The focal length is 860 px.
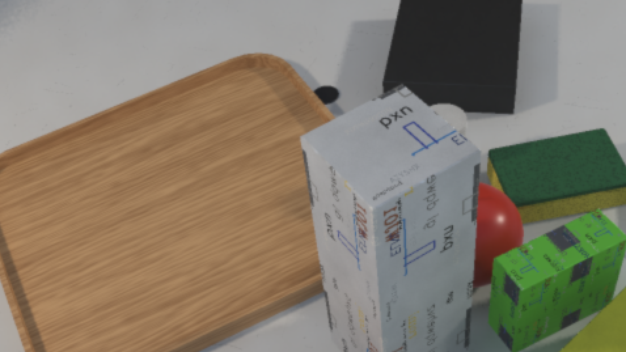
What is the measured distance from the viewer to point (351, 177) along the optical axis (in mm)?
444

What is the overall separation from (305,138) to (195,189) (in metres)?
0.280

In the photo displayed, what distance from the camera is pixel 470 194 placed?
46.8 centimetres

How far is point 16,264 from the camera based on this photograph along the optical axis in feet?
2.264

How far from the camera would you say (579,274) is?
0.558m

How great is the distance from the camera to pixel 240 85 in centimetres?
81.9

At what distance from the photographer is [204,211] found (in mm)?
710

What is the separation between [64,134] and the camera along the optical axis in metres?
0.784

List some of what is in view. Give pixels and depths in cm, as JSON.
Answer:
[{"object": "sponge", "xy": [561, 176], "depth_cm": 66.4}, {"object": "tray", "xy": [156, 225], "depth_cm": 70.5}, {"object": "box", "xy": [555, 280], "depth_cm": 54.9}]

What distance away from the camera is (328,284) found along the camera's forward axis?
555mm

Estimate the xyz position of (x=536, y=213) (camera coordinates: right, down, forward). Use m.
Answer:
(0.170, 0.029, 0.662)

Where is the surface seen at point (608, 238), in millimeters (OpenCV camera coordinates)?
(189, 41, 558)
